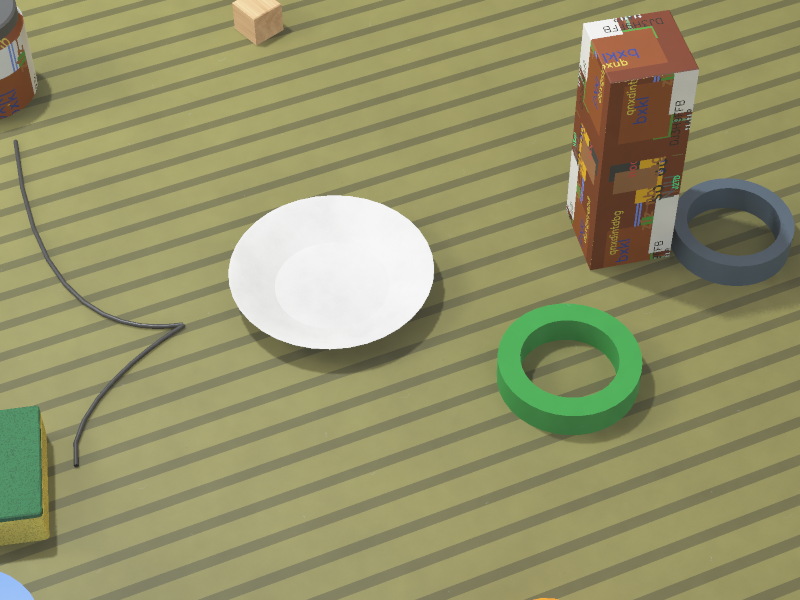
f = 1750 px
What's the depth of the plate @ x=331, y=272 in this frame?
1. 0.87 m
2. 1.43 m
2
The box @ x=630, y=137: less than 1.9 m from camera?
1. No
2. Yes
2
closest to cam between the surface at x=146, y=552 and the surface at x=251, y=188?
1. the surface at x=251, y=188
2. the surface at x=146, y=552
2
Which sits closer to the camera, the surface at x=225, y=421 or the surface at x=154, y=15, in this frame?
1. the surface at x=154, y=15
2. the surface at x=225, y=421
2
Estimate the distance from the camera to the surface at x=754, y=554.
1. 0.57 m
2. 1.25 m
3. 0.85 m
2
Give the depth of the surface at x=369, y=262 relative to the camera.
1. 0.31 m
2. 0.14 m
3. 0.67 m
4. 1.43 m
4
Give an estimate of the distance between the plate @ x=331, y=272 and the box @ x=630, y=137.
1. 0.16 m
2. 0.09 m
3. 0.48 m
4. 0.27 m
4
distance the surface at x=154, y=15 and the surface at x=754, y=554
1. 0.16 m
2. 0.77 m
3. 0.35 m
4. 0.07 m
2
